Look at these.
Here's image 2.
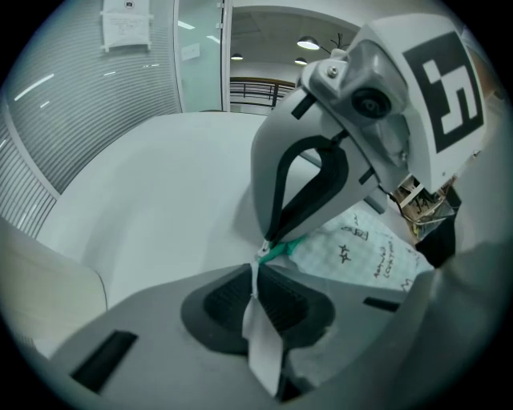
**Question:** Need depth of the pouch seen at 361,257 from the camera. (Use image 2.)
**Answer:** 8.6 cm

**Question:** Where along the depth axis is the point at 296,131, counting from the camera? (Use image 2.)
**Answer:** 7.9 cm

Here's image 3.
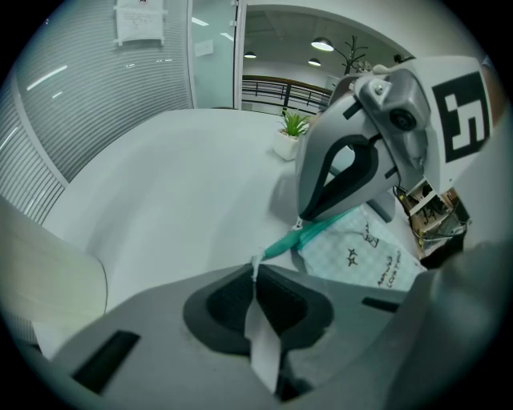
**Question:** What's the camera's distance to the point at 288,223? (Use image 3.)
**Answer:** 14.0 cm

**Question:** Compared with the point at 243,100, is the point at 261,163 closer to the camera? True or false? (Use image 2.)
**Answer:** true

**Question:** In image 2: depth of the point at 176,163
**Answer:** 19.6 cm

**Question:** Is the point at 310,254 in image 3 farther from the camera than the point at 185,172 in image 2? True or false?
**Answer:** false

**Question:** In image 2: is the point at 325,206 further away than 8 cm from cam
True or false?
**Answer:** true

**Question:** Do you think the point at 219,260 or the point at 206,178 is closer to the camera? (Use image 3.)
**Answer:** the point at 219,260

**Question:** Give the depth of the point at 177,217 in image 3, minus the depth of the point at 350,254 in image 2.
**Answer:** 3.9 cm

